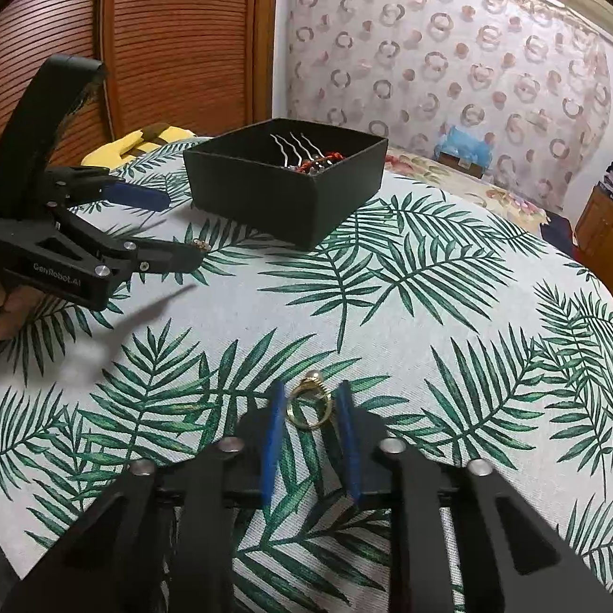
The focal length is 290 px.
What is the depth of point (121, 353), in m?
0.139
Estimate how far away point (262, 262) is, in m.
0.187
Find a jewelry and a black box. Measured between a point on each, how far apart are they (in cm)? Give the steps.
Jewelry: pixel (311, 382), depth ≈ 13.4 cm
Black box: pixel (240, 179), depth ≈ 18.2 cm
Gap across the image ≈ 13.5 cm
Depth gap = 18.2 - 13.4 = 4.8 cm
Distance = √(gap across the image² + depth gap²) = √(13.5² + 4.8²) = 14.3 cm
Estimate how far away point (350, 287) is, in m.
0.175
